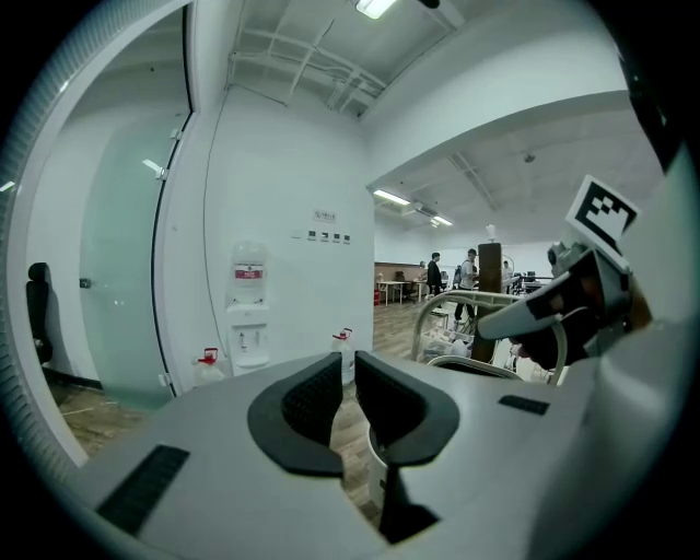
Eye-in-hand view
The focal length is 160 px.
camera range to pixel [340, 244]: 1.633 meters
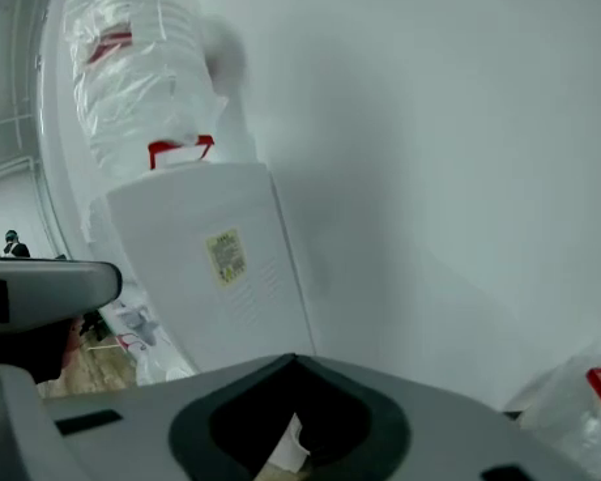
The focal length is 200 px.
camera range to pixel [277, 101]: 0.305 meters
